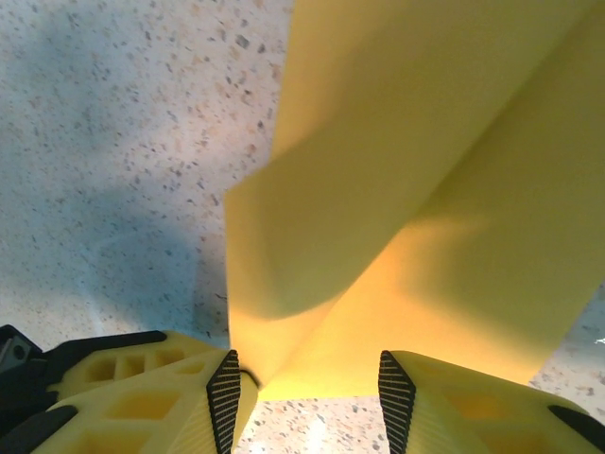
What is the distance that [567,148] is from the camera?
7.8cm

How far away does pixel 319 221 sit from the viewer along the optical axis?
114 millimetres

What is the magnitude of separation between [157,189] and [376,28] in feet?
0.37

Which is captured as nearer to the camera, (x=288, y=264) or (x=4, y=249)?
(x=288, y=264)

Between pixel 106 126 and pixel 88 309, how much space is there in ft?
0.44

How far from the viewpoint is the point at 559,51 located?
0.07 metres

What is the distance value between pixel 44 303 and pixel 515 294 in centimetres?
31.2

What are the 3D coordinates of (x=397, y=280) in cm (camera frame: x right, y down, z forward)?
(2.8, 1.5, 10.9)

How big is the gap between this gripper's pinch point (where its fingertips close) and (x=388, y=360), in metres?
0.02

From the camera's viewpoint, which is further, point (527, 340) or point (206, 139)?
point (206, 139)

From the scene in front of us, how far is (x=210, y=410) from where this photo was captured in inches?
2.86

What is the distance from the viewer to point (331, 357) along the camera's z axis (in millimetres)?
133

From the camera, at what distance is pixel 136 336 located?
0.14 m

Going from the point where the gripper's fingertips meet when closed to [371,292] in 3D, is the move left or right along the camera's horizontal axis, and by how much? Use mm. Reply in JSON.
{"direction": "right", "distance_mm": 20}

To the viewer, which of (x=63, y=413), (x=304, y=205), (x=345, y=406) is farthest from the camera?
(x=345, y=406)

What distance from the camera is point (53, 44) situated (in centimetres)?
16.6

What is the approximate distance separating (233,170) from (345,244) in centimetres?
4.9

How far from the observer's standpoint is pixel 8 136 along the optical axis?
22.0 centimetres

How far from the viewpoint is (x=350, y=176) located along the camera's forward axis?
10.4 centimetres

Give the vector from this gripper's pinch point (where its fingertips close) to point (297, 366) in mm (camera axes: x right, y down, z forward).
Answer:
(-4, 18, 50)

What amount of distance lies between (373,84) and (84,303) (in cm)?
23.1

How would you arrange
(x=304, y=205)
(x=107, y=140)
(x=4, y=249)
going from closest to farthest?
(x=304, y=205)
(x=107, y=140)
(x=4, y=249)

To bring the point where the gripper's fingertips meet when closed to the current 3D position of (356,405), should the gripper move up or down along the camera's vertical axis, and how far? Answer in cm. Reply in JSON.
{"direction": "down", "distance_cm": 3.0}

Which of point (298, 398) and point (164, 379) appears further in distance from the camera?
point (298, 398)

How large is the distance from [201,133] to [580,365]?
133 mm

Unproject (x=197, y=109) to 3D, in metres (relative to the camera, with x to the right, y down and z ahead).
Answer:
(-0.038, -0.043, 0.131)

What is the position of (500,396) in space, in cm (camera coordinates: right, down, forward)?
(3.5, 3.0, 6.6)
